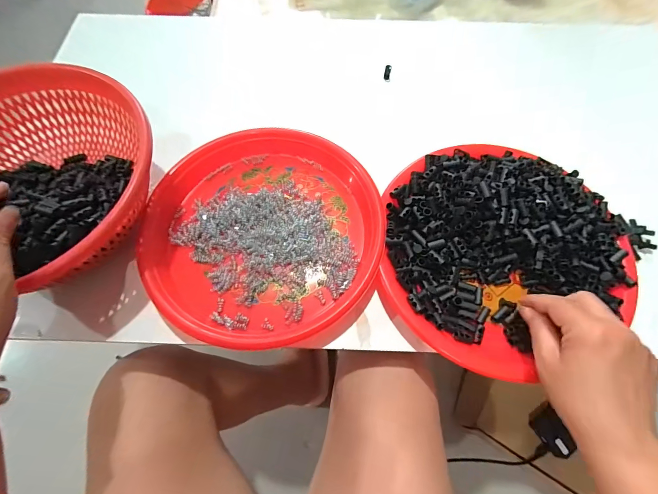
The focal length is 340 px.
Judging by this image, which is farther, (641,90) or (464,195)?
(641,90)

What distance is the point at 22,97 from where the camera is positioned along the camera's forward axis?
0.38 m

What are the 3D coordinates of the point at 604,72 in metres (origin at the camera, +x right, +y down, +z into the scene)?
(0.421, -0.267, 0.512)

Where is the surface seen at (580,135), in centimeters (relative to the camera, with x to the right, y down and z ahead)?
(36.7, -16.2, 49.0)

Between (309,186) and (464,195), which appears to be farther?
(309,186)

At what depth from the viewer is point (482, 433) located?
26.94 inches

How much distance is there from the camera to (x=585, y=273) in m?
0.32

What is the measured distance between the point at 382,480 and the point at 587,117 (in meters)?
0.56

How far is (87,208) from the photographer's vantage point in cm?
32.0

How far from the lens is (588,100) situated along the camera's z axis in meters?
0.51

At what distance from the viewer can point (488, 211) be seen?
0.34 m

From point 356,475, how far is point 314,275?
201 millimetres

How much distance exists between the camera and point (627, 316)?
0.32m

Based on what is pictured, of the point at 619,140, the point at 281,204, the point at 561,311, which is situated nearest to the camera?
the point at 561,311

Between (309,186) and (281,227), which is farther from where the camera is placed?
(309,186)

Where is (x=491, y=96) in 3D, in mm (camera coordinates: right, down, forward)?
(274, -255, 567)

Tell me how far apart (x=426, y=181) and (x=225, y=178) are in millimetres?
241

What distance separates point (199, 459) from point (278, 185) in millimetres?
327

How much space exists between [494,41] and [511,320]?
1.552ft

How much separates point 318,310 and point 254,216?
128 mm

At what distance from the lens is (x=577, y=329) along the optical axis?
249mm

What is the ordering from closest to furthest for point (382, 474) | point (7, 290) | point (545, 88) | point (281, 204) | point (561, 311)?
point (7, 290), point (561, 311), point (382, 474), point (281, 204), point (545, 88)

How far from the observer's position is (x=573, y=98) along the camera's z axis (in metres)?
0.52
